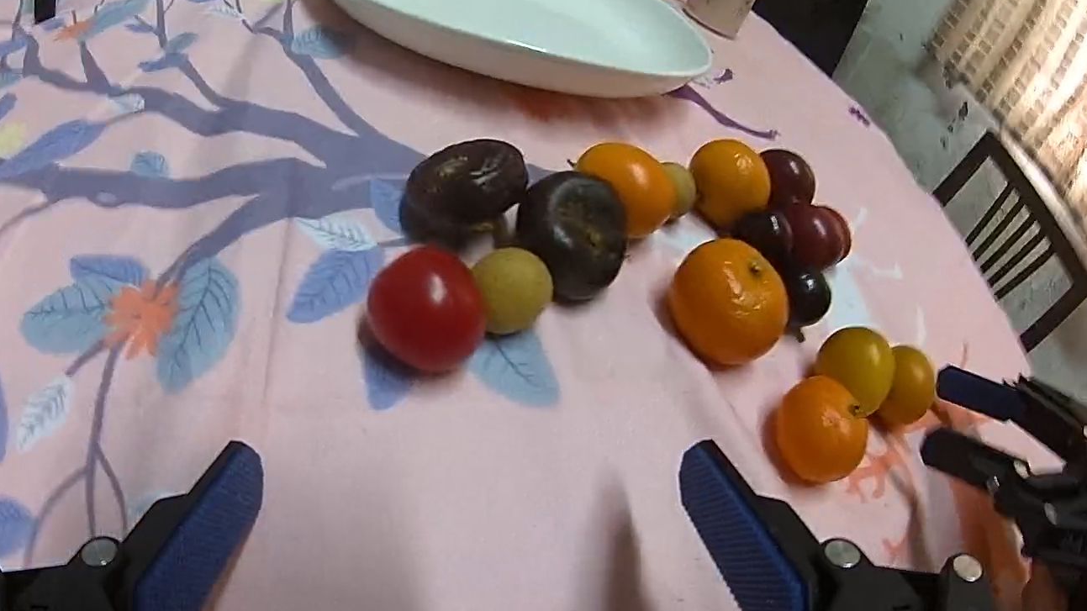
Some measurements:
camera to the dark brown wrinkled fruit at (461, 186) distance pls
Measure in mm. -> It's 155 millimeters away.
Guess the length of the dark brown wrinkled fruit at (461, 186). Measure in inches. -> Maybe 1.8 inches.
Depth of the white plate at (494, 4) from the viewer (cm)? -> The white plate at (494, 4) sits about 30.2 centimeters away.
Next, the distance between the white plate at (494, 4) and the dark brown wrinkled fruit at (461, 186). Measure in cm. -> 21.7 centimeters
